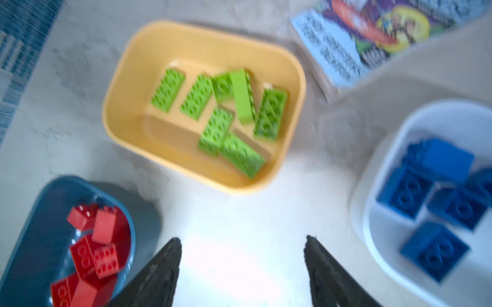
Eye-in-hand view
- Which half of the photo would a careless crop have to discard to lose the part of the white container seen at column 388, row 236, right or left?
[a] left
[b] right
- b
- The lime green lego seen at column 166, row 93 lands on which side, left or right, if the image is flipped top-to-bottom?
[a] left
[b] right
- a
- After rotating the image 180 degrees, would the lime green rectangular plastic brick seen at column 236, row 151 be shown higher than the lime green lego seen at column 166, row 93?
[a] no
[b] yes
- b
